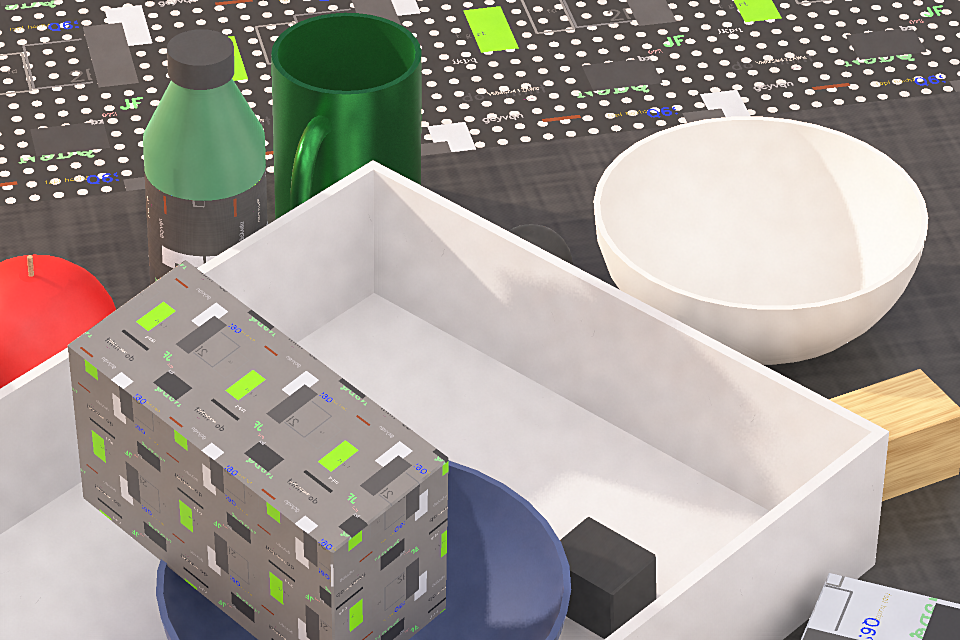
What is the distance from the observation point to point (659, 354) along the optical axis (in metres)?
1.586

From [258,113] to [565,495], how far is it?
1.972 m

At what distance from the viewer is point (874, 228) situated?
1709mm

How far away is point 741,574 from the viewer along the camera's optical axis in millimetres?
1464

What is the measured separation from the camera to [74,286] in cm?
160.3

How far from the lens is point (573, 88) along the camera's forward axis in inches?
140.50

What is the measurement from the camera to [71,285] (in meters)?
1.602

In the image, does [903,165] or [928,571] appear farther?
[903,165]

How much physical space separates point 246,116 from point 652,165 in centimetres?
21.8

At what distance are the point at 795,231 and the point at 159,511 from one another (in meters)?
0.424

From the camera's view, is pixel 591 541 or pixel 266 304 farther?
pixel 266 304

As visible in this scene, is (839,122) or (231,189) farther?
(839,122)

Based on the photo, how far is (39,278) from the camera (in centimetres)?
160.0

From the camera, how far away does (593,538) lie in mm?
1519

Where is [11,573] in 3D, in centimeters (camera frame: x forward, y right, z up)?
(154.3, -20.3, -11.0)

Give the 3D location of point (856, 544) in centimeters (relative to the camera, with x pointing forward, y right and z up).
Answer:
(153.7, 16.3, -9.7)

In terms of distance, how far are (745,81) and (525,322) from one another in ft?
6.473
